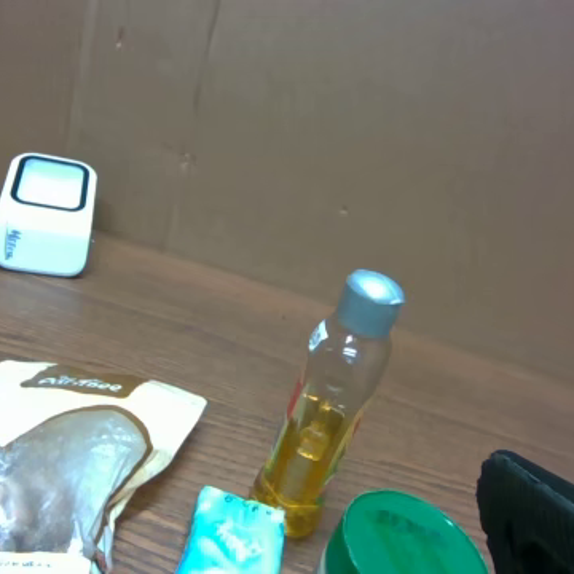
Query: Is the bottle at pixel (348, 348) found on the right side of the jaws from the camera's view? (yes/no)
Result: Yes.
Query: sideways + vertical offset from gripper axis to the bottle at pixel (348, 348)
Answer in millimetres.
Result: 60mm to the right, 71mm down.
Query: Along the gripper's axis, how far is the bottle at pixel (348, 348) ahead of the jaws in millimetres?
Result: Approximately 160mm.
